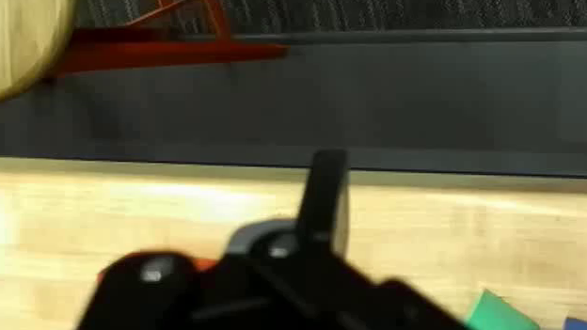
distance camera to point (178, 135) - 5.7 ft
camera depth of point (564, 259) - 1.2 ft
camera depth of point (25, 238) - 1.7 ft
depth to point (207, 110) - 5.5 ft
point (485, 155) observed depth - 4.7 ft
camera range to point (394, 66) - 4.8 ft
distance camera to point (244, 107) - 5.4 ft
